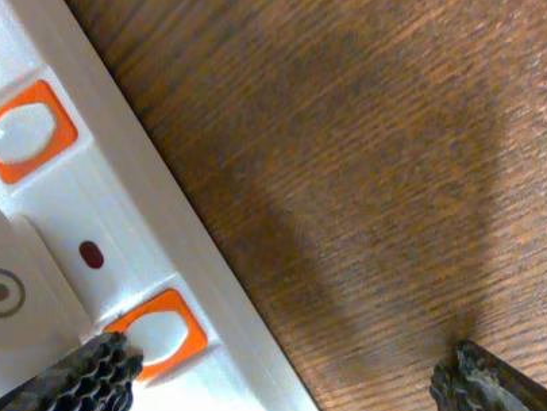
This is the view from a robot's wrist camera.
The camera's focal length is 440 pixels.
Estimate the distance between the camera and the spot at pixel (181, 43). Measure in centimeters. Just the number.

10.5

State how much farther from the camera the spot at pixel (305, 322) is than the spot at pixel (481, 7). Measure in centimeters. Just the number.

3.3

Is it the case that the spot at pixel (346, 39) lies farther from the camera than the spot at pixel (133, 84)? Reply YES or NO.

NO.

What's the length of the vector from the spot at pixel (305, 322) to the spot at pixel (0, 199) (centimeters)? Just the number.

7.8

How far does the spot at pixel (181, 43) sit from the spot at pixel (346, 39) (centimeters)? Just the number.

4.0

